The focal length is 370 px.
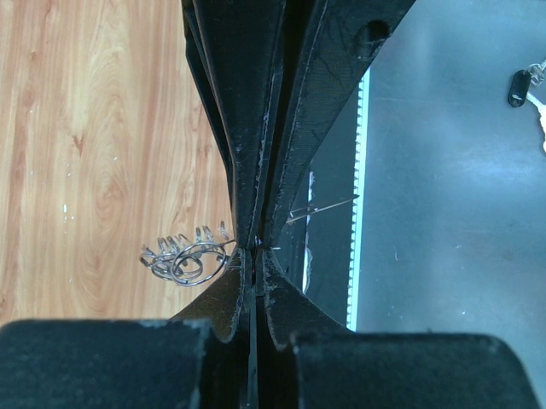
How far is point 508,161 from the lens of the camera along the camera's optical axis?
18.93 inches

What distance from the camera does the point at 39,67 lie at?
0.403m

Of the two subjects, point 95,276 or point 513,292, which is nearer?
point 95,276

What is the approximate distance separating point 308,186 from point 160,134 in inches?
7.16

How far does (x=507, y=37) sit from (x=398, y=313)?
0.383 m

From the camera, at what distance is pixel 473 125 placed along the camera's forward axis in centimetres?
47.6

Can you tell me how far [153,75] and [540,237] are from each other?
522 mm

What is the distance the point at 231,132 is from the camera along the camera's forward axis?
9.5 cm

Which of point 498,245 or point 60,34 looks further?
point 498,245

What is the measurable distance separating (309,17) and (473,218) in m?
0.468

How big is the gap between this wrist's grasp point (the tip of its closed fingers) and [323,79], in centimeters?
8.0

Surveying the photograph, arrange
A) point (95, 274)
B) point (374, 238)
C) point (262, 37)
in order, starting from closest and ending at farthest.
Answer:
point (262, 37), point (95, 274), point (374, 238)

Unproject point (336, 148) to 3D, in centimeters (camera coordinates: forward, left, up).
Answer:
(44.6, -7.5, 6.7)

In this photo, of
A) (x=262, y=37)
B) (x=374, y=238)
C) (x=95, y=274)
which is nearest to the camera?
(x=262, y=37)

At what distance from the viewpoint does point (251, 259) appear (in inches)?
4.98

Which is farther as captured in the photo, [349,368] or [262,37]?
[262,37]

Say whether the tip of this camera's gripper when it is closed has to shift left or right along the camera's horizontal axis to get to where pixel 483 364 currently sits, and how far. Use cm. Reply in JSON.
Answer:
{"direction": "right", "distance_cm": 2.6}

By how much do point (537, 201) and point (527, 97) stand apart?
0.441ft

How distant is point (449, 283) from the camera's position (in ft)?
1.516

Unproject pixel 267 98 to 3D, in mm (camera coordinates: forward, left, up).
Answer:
(89, 1, 26)

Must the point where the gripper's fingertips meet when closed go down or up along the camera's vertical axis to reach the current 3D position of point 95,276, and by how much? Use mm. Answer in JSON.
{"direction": "down", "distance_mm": 62}

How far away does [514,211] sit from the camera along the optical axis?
47.9cm

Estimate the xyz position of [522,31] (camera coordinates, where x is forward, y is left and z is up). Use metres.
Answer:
(0.492, -0.325, 0.225)

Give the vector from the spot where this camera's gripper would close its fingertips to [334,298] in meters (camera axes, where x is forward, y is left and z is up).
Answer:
(0.289, -0.080, -0.093)

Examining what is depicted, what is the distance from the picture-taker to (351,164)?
1.473 feet

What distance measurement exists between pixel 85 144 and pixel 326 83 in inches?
15.39

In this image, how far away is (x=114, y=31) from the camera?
0.417m
